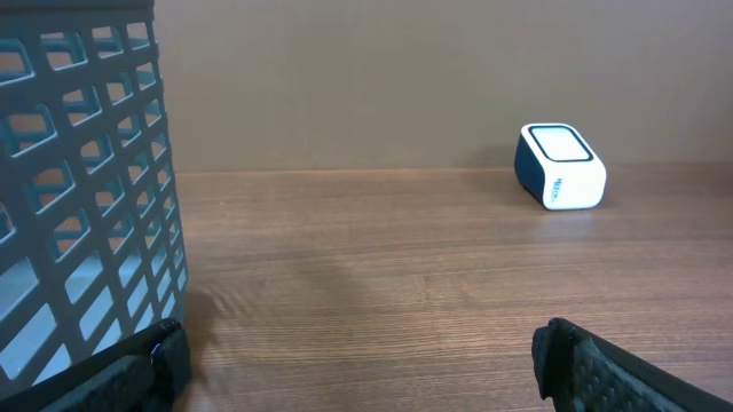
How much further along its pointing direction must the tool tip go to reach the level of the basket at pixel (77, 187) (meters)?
0.078
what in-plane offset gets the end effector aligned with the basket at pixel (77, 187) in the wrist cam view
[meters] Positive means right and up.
[-0.127, +0.009]
